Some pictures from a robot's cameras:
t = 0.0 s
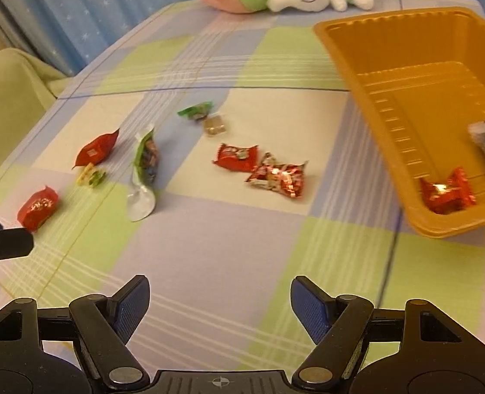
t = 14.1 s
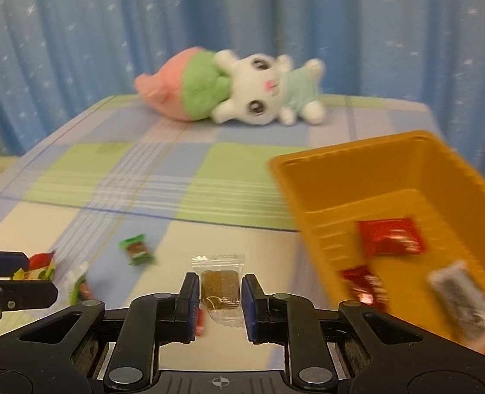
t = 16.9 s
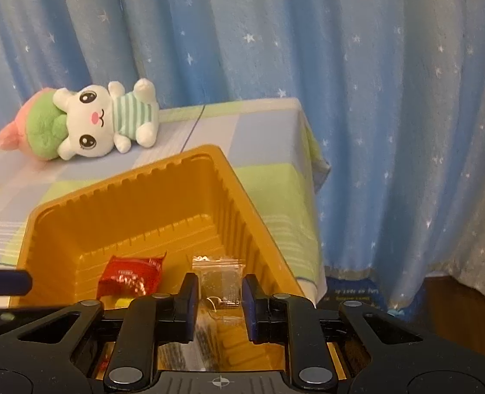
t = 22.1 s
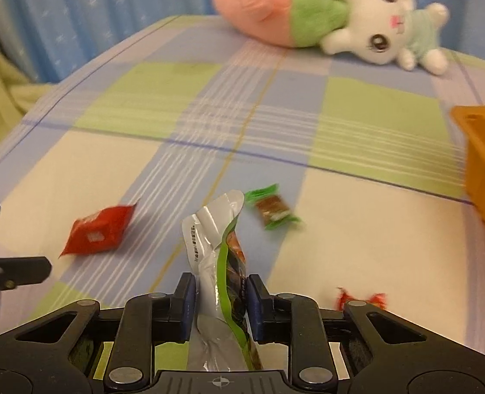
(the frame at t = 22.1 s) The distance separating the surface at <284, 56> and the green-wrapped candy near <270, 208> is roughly 29.5 cm.
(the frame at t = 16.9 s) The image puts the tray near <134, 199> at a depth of 32.1 cm.
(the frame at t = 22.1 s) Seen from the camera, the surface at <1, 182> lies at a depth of 31.1 cm.
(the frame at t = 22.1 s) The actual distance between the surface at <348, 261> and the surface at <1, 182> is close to 37.9 cm.
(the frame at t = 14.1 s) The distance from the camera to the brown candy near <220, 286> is 12.9 cm.
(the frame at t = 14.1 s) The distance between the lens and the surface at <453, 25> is 55.3 cm.
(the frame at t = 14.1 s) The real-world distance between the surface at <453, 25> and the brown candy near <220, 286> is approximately 78.2 cm.
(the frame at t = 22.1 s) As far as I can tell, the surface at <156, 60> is 47.3 cm from the camera.
